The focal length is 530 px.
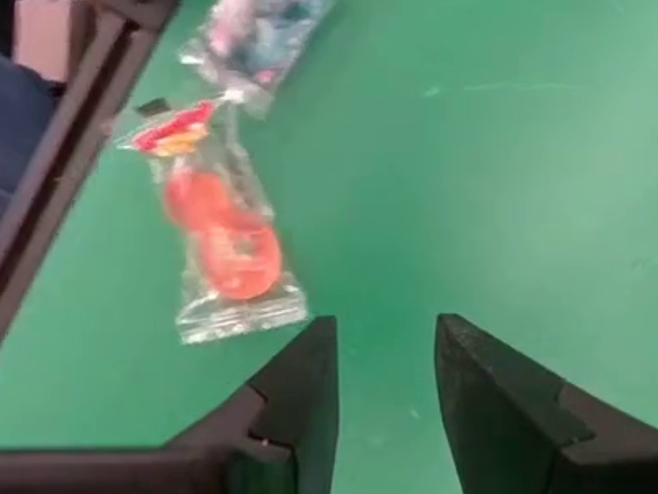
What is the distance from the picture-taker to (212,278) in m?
0.166

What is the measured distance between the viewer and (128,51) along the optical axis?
17.9 cm

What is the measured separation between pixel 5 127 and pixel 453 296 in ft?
1.133

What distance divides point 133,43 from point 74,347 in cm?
10.2

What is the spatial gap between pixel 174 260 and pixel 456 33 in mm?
113

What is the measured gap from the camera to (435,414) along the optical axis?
16.2 cm

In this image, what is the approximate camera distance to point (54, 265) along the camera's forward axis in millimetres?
178

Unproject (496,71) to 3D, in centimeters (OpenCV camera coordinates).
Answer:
(5.1, -5.3, 16.3)

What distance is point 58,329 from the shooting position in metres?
0.177

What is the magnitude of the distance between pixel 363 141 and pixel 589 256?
0.250ft

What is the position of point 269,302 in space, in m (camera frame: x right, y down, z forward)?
(-0.018, 0.017, 0.166)

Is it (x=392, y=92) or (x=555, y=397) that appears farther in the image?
(x=392, y=92)

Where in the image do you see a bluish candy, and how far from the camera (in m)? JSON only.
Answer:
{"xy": [256, 4], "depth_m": 0.157}

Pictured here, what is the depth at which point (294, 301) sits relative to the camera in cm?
16.6

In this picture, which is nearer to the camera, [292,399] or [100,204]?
[292,399]

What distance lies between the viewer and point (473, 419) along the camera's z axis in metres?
0.085

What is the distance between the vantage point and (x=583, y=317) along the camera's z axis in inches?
6.21

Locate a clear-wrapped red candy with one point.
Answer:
(220,251)
